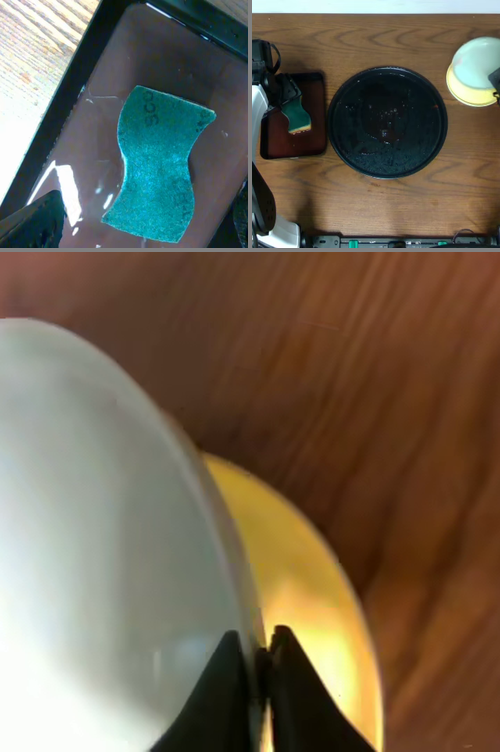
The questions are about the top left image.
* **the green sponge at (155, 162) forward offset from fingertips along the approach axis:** 3.0 inches
